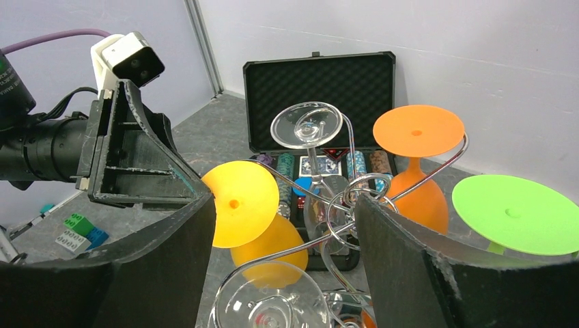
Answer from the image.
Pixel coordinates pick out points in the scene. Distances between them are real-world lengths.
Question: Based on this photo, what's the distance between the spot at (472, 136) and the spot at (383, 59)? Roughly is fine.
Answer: 26 centimeters

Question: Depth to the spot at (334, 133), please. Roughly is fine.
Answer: 27 centimeters

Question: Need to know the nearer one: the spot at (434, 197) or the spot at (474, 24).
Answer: The spot at (434, 197)

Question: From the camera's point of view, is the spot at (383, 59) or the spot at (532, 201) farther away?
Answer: The spot at (383, 59)

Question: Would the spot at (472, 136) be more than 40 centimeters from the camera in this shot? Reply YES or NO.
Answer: YES

